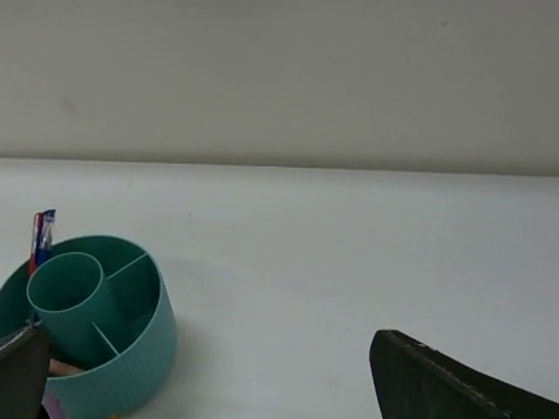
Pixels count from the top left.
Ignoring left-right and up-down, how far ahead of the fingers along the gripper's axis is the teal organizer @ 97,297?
Estimated 0.176 m.
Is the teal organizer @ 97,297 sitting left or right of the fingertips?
Pretty sure it's left.
